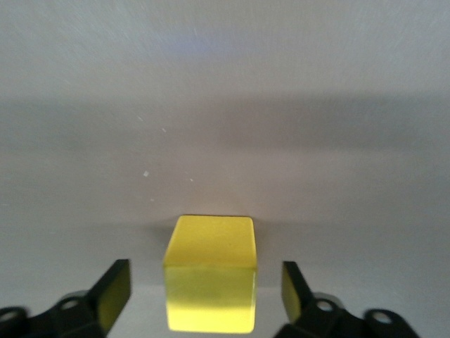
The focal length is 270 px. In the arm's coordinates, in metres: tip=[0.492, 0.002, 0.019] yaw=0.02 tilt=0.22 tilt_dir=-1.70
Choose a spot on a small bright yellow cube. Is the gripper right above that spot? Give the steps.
Small bright yellow cube: at (209, 282)
Where the gripper would land: (208, 269)
Error right in the image ≈ 0.002 m
Error up in the image ≈ 0.010 m (measured in the arm's xy plane; from this camera angle, the point appears below the landing spot)
Image right, in the arm's axes = (cos(yaw), sin(yaw)) = (cos(0.02), sin(0.02)) = (1.000, 0.020)
Image up, in the arm's axes = (-sin(yaw), cos(yaw)) = (-0.020, 1.000)
Move = error right · image right + error up · image up = 0.002 · (1.000, 0.020) + 0.010 · (-0.020, 1.000) = (0.002, 0.010) m
Target = tip + move = (0.492, 0.002) + (0.002, 0.010) = (0.494, 0.012) m
Length of the move = √(0.002² + 0.010²) = 0.010 m
Lined up (within 0.02 m)? 0.010 < 0.02, so yes
